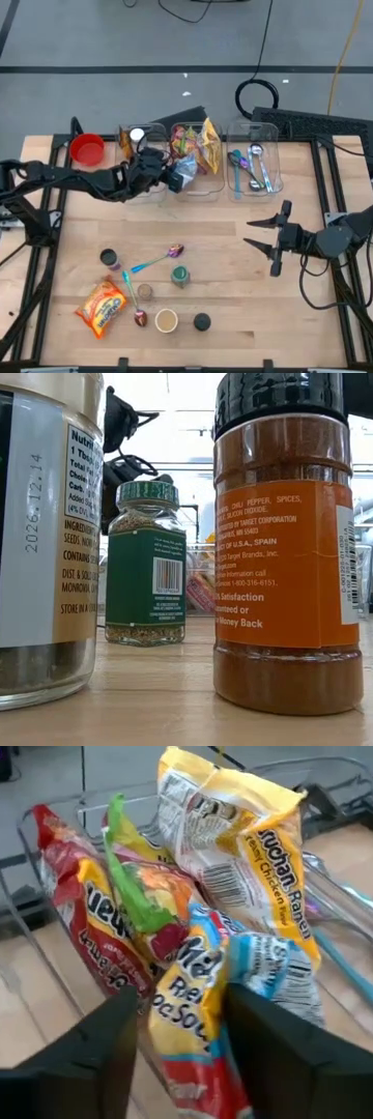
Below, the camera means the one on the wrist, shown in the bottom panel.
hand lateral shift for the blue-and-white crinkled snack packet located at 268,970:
0.027 meters to the right
